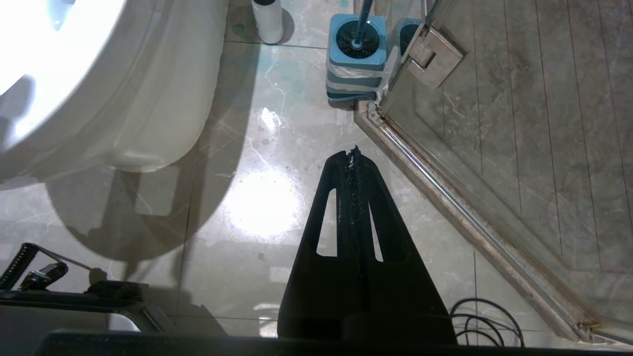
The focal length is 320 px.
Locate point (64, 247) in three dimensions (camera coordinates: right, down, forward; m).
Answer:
(-0.500, 0.134, 0.618)

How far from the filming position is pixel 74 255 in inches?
24.25

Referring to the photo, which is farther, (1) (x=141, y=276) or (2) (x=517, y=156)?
(1) (x=141, y=276)

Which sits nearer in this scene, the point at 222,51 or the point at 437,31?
the point at 437,31

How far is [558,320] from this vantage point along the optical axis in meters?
0.577

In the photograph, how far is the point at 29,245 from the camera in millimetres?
608

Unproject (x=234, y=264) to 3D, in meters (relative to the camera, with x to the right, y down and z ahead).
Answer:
(-0.167, 0.167, 0.624)

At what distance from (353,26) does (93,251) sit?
64.1cm

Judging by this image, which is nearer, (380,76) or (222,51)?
(380,76)

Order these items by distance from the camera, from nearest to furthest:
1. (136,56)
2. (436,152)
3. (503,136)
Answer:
1. (136,56)
2. (503,136)
3. (436,152)

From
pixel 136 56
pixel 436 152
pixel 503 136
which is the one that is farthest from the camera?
pixel 436 152

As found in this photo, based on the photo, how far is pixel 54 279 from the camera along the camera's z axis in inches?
19.79

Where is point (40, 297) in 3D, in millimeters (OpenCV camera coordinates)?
(-348, 148, 393)

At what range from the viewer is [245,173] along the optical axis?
2.180 feet

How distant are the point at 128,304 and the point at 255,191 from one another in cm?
30.9

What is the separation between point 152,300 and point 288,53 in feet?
1.943

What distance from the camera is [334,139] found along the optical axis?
2.255 feet

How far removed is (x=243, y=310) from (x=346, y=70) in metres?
0.480

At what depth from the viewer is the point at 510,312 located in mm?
612

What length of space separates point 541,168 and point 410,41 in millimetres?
252

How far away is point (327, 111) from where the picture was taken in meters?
0.702

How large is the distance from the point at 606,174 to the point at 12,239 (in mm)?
979

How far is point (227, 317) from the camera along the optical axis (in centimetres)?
60.4
